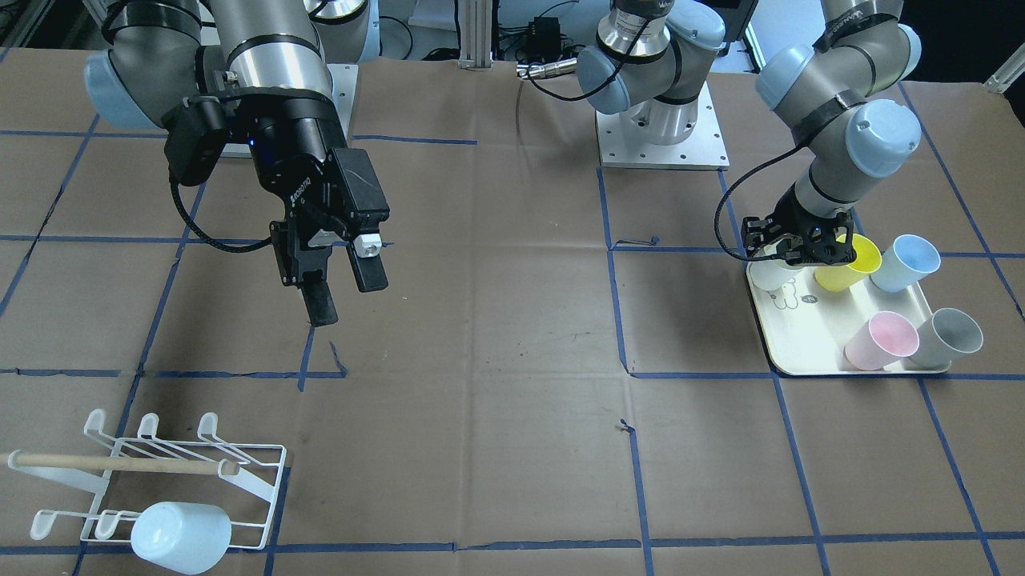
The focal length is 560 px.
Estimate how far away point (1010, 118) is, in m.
1.207
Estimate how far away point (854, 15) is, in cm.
68.6
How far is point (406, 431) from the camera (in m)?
0.803
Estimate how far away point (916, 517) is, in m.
0.778
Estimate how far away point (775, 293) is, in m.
0.946
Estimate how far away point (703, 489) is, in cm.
78.4
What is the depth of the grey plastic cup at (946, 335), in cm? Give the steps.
Endpoints: (946, 309), (946, 361)
Real size: about 8.3 cm
Size in the image = 361 - 309 = 52 px
Depth = focal length * real size / size in the image = 560 * 8.3 / 52 = 89.4 cm
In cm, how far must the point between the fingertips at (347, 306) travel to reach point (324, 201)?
8.4
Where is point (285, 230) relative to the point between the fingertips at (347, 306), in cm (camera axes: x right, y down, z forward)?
-7.0, -6.7, 4.8
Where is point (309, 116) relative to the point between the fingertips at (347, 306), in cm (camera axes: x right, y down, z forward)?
-2.8, -15.0, -0.7
